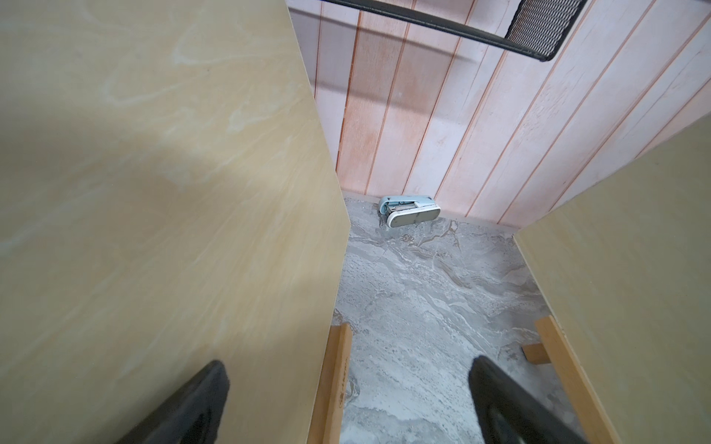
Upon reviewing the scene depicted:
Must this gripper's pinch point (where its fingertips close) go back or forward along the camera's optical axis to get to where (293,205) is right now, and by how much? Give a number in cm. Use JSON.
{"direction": "forward", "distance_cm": 6.7}

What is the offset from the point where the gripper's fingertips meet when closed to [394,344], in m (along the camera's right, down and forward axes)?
(0.052, 0.076, 0.190)

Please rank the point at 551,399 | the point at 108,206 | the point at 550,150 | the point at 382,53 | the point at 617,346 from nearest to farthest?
the point at 108,206 < the point at 617,346 < the point at 551,399 < the point at 382,53 < the point at 550,150

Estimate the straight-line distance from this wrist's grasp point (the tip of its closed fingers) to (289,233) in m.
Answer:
0.085

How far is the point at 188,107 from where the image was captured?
0.301 feet

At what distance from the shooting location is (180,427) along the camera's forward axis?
0.069 metres

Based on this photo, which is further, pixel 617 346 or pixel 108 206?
pixel 617 346

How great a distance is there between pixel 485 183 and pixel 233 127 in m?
0.451

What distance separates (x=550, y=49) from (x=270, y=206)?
0.261m

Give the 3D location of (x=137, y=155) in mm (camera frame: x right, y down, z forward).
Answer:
(-63, -20, 74)

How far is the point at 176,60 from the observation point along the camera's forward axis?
0.088 meters

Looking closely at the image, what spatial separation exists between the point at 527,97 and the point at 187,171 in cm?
45.4

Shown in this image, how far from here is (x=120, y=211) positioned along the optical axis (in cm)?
6.9

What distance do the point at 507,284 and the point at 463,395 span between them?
18.5 centimetres

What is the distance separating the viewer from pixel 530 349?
0.297 m

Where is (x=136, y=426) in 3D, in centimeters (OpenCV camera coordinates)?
(-5.9, 5.1, 6.8)

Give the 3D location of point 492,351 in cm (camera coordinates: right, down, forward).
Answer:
(17.2, 14.0, 29.8)

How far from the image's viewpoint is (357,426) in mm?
228

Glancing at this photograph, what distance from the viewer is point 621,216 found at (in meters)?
0.271

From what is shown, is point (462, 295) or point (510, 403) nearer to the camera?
point (510, 403)

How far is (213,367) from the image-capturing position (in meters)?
0.088

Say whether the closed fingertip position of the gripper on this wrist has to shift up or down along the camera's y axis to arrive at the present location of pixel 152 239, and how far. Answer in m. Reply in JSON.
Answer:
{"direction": "up", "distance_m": 0.047}

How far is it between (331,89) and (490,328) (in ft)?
1.269

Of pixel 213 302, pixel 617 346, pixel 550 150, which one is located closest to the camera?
pixel 213 302

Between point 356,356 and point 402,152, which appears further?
point 402,152

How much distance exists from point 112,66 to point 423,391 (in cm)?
30.9

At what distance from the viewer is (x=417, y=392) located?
25.5 centimetres
